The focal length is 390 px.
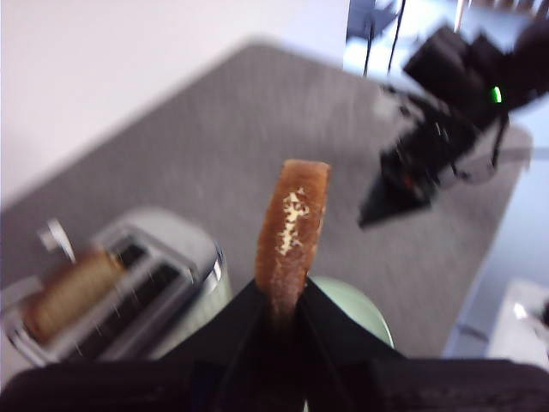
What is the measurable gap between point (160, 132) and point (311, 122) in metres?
0.335

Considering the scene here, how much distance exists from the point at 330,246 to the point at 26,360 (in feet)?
1.477

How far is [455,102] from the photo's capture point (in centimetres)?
36.9

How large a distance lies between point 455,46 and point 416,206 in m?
0.170

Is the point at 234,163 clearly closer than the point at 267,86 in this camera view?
Yes

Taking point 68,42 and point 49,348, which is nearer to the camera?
point 49,348

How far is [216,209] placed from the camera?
28.37 inches

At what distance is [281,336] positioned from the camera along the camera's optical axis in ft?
0.357

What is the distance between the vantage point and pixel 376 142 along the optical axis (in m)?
0.835

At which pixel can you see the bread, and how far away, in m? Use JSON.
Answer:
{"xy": [296, 223], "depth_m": 0.109}

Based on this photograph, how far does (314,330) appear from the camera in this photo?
0.302 feet

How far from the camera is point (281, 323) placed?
4.26 inches

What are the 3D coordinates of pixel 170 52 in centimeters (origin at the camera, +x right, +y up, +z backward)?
(-26.4, 36.7, -93.4)

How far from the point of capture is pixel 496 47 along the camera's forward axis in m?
0.352

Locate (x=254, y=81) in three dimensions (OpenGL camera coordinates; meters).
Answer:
(-0.067, 0.316, -0.982)

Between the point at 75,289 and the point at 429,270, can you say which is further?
the point at 429,270

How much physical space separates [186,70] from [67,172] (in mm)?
405

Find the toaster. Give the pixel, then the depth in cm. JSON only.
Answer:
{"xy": [129, 275], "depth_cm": 43.3}

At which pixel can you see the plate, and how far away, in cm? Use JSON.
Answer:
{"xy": [364, 312], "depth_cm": 57.1}

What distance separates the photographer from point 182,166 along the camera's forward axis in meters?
0.788
